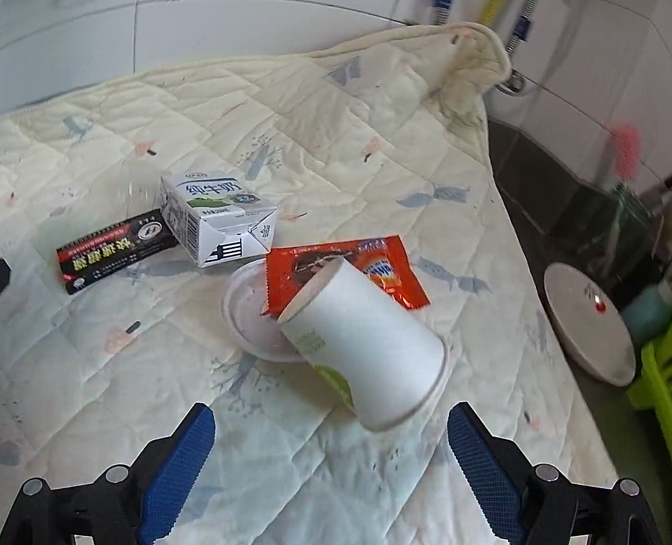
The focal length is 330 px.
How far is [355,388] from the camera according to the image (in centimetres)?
16.6

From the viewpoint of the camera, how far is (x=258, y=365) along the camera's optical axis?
0.214m

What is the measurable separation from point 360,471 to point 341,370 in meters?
0.073

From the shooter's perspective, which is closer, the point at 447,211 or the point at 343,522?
the point at 343,522

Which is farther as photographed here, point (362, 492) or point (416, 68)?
point (416, 68)

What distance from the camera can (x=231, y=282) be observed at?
240 mm

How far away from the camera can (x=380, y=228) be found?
34.7cm

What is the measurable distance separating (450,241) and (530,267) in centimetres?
16.0

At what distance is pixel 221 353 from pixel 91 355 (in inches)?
3.97

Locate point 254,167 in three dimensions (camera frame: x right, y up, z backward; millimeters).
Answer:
(-91, 121, -356)

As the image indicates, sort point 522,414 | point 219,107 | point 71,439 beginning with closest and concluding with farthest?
1. point 71,439
2. point 522,414
3. point 219,107

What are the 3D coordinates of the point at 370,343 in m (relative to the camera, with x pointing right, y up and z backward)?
(0.017, -0.035, -0.163)

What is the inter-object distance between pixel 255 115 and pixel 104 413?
0.345 m

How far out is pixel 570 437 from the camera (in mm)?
216

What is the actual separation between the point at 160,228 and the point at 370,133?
23.6cm

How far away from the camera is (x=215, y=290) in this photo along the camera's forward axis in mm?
250

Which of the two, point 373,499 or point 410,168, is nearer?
point 373,499

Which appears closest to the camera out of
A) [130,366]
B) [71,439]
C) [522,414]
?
[71,439]

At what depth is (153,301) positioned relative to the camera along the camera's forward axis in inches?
9.01

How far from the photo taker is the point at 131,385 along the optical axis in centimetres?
17.9

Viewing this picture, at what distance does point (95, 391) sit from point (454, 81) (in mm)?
436

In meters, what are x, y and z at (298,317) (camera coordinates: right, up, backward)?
(-0.019, -0.022, -0.162)

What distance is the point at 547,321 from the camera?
0.981 feet
